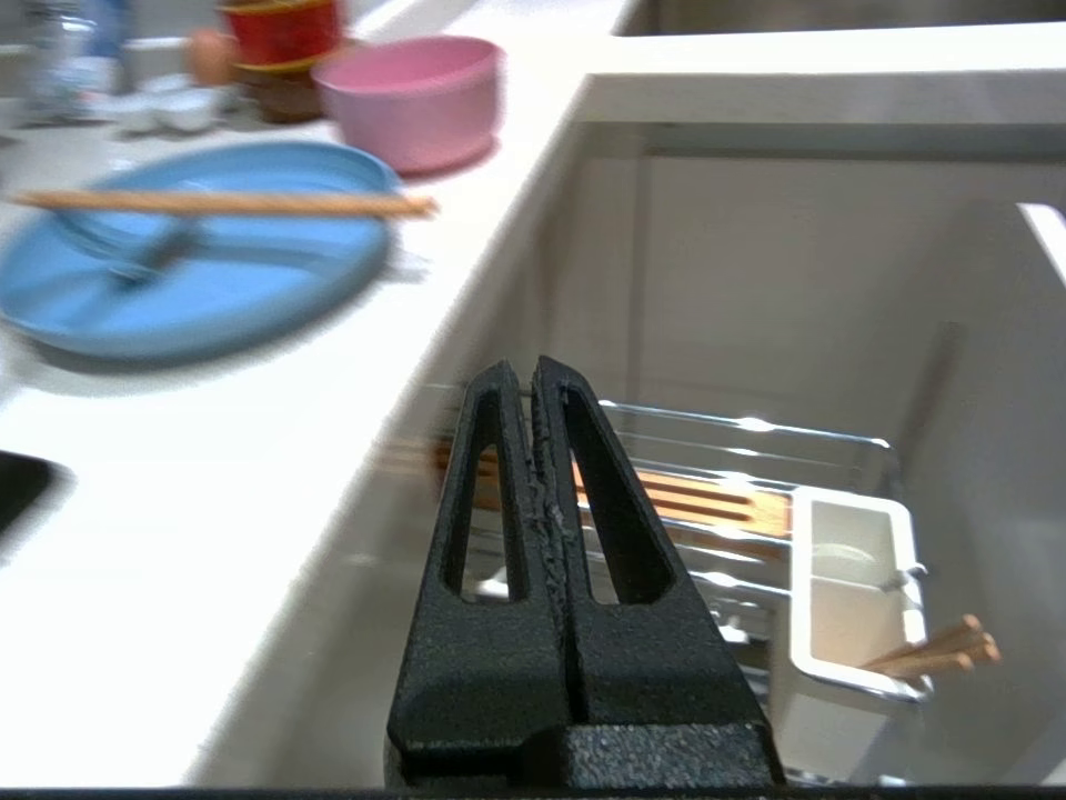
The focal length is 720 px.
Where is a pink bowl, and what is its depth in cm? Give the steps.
Pixel: (410, 90)
Endpoints: (336, 120), (498, 91)
Size in pixels = √((498 − 336)² + (120 − 91)²) = 165 px
Actual size ≈ 9.5 cm
Depth = focal length × actual size ÷ size in pixels = 720 × 9.5 ÷ 165 = 41.5 cm
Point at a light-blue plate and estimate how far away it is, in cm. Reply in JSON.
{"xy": [262, 270], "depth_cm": 33.6}
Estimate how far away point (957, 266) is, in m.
0.577
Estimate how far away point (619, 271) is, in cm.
66.7
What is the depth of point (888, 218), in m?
0.568
